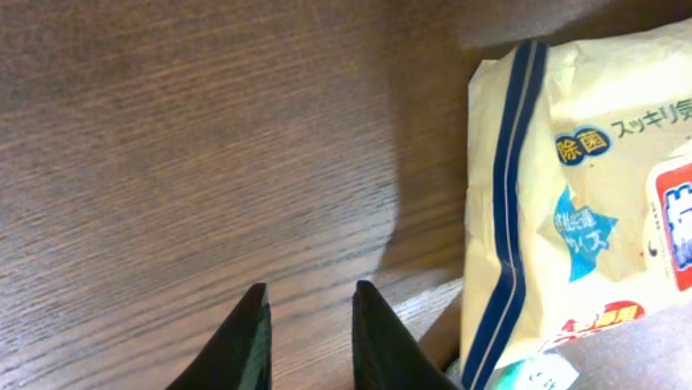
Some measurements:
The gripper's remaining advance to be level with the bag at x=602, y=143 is 2.8 inches.
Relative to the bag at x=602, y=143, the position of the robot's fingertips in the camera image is lower.
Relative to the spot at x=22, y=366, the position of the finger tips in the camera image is higher.
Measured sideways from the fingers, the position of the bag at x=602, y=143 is 4.2 inches to the right.
